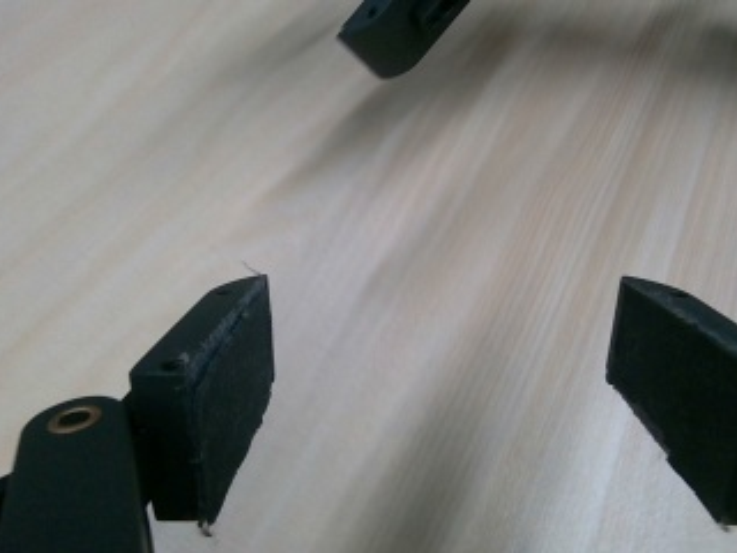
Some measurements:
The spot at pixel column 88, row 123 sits 0.23 meters from the camera.
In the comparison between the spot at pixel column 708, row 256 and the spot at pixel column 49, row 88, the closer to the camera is the spot at pixel column 708, row 256.
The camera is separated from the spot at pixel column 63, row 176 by 0.21 meters.
